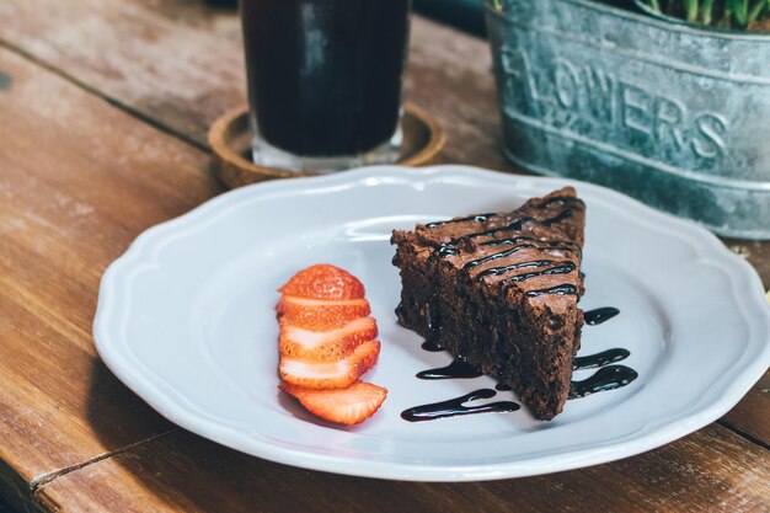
### Report the longest visible dimension of the round wooden coaster @ 247,171. Use cm. Round it.
Roughly 11 cm

### The sliced strawberry @ 340,401 is how far from the camera, in cm? Round it.
Roughly 49 cm

### How wide is the chocolate cake slice @ 502,293, so I know how far to open the claw, in cm? Round it.
Roughly 7 cm

### How far does the chocolate cake slice @ 502,293 lie from the point of view of this shot, in cm? Round it.
Roughly 51 cm

### Judging from the image, how far is the chocolate cake slice @ 502,293 from the sliced strawberry @ 340,401, in cm? Round it.
Roughly 7 cm

### Can you estimate how long the sliced strawberry @ 340,401 is, in cm? Round it.
Roughly 3 cm

